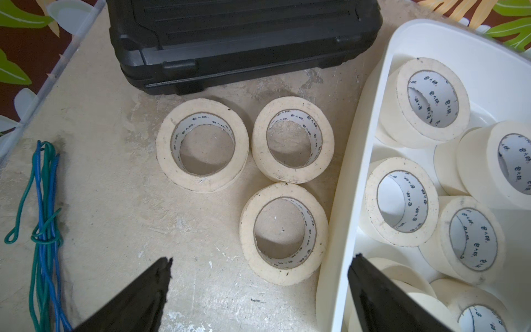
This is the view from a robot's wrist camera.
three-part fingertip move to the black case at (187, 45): 8.9 cm left, then 10.5 cm up, then 18.8 cm forward.
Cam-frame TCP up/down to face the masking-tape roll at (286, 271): Down.
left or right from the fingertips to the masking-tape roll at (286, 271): Right.
